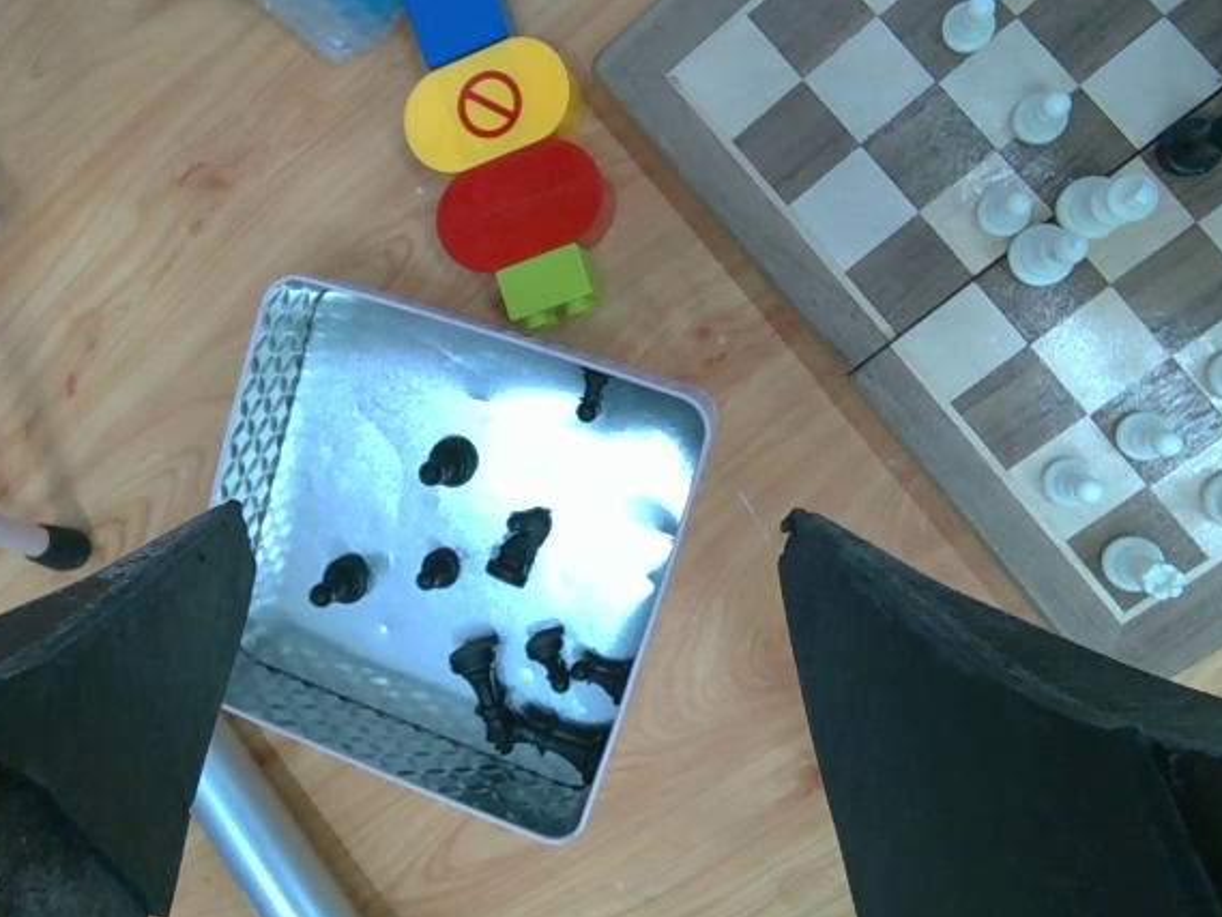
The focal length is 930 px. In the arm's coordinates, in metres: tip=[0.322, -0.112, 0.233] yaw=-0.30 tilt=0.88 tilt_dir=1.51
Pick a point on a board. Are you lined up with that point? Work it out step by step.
Board: at (789, 78)
Going straight down, the gripper lands at: (664, 442)
Gap right in the image ≈ 0.042 m
Gap up in the image ≈ 0.127 m
Image right, in the arm's axes = (cos(yaw), sin(yaw)) = (cos(-0.30), sin(-0.30)) = (0.955, -0.296)
Image up, in the arm's axes = (-sin(yaw), cos(yaw)) = (0.296, 0.955)
Move = gap right × image right + gap up × image up = 0.042 × (0.955, -0.296) + 0.127 × (0.296, 0.955) = (0.078, 0.109) m
New position = tip + move = (0.322, -0.112) + (0.078, 0.109) = (0.400, -0.003) m
Length of the move = √(0.078² + 0.109²) = 0.134 m
Lined up (within 0.02 m)? 0.134 ≥ 0.02, so no
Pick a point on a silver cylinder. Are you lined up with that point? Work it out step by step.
Silver cylinder: at (269, 855)
Going straight down, the gripper lands at: (664, 442)
Gap right in the image ≈ -0.156 m
Gap up in the image ≈ -0.176 m
Image right, in the arm's axes = (cos(yaw), sin(yaw)) = (cos(-0.30), sin(-0.30)) = (0.955, -0.296)
Image up, in the arm's axes = (-sin(yaw), cos(yaw)) = (0.296, 0.955)
Move = gap right × image right + gap up × image up = -0.156 × (0.955, -0.296) + (-0.176) × (0.296, 0.955) = (-0.201, -0.122) m
New position = tip + move = (0.322, -0.112) + (-0.201, -0.122) = (0.121, -0.234) m
Length of the move = √((-0.201)² + (-0.122)²) = 0.235 m
Lined up (within 0.02 m)? 0.235 ≥ 0.02, so no
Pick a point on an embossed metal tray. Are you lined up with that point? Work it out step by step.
Embossed metal tray: at (376, 376)
Going straight down, the gripper lands at: (664, 442)
Gap right in the image ≈ -0.118 m
Gap up in the image ≈ 0.023 m
Image right, in the arm's axes = (cos(yaw), sin(yaw)) = (cos(-0.30), sin(-0.30)) = (0.955, -0.296)
Image up, in the arm's axes = (-sin(yaw), cos(yaw)) = (0.296, 0.955)
Move = gap right × image right + gap up × image up = -0.118 × (0.955, -0.296) + 0.023 × (0.296, 0.955) = (-0.106, 0.057) m
New position = tip + move = (0.322, -0.112) + (-0.106, 0.057) = (0.216, -0.055) m
Length of the move = √((-0.106)² + 0.057²) = 0.120 m
Lined up (within 0.02 m)? 0.120 ≥ 0.02, so no
